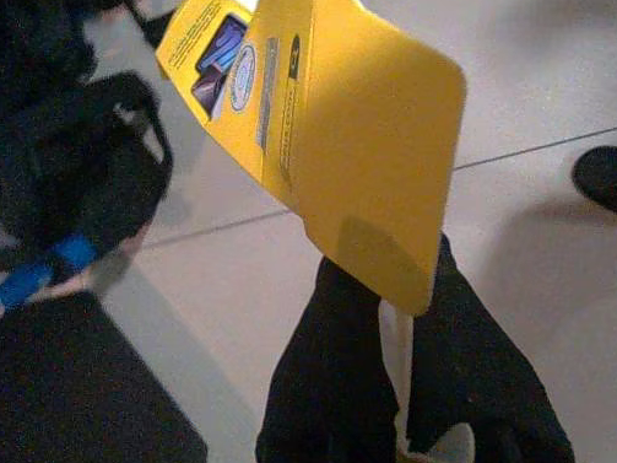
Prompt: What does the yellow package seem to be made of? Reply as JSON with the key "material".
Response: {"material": "cardboard"}

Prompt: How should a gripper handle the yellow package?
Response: Hold it gently so that it doesn't crease or get crushed.

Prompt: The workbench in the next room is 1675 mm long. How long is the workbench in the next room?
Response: 1675 mm

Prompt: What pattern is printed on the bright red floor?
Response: The floor isn't red; it's plain and pale.

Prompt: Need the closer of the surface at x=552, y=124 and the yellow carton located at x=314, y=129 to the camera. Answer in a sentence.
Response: It looks like the yellow carton located at x=314, y=129 is nearer.

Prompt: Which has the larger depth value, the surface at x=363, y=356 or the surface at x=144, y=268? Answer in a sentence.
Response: I think the surface at x=144, y=268.

